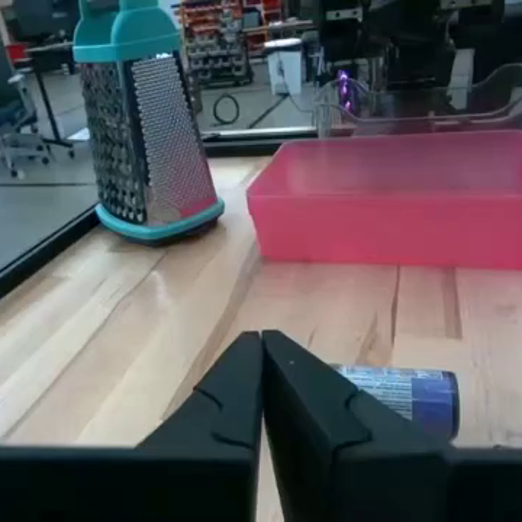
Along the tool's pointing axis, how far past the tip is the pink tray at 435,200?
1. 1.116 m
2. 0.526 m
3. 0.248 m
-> 3. 0.248 m
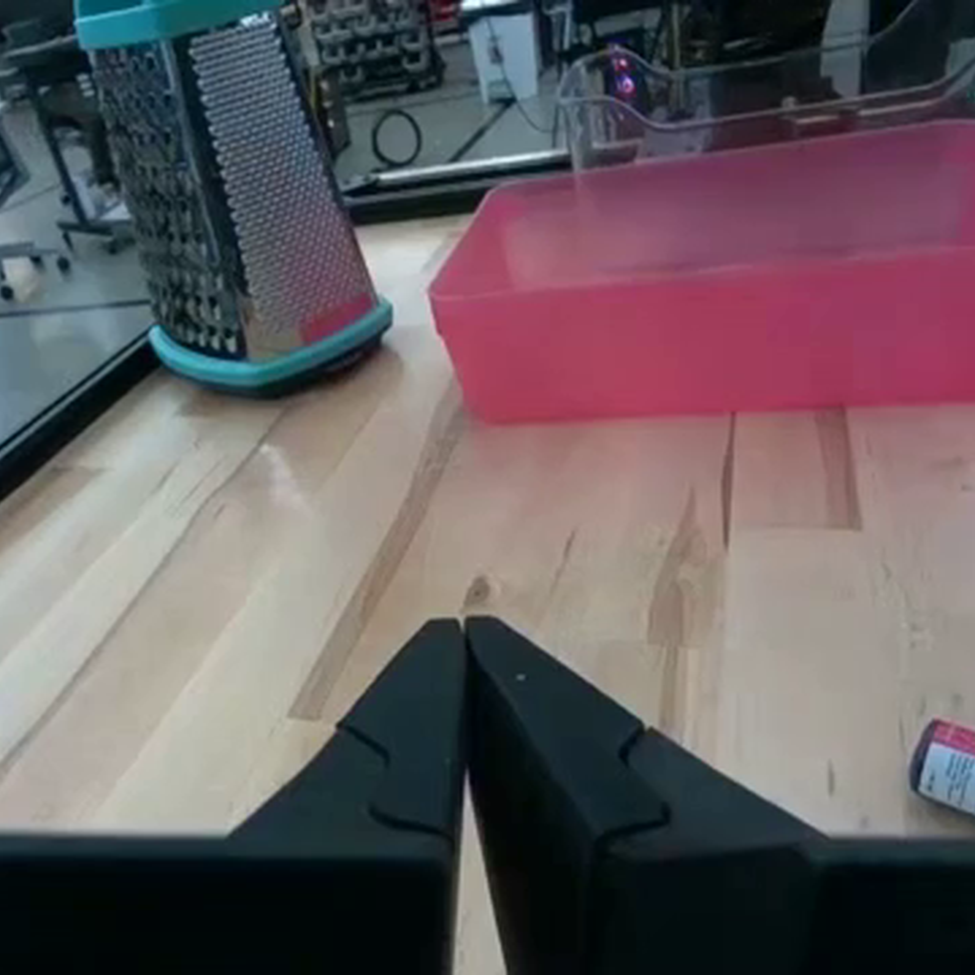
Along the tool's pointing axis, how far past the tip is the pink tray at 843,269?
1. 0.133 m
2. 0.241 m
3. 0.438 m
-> 2. 0.241 m
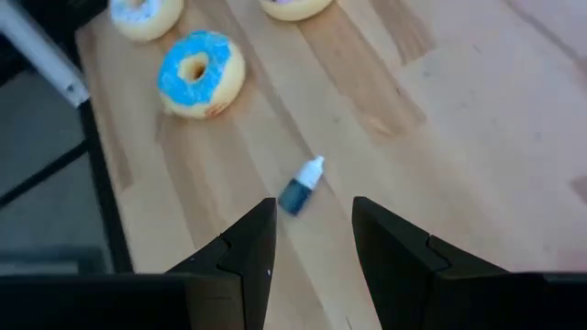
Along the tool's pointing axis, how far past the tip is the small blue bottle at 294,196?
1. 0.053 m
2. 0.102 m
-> 2. 0.102 m
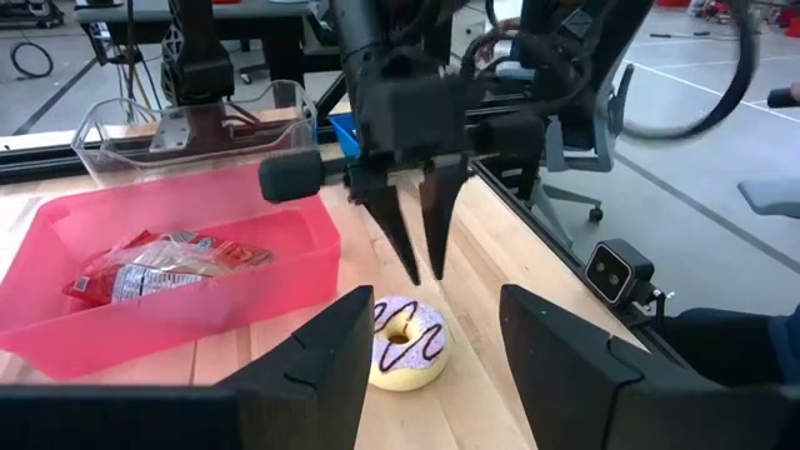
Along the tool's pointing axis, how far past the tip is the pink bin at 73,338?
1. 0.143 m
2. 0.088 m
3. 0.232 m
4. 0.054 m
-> 1. 0.143 m
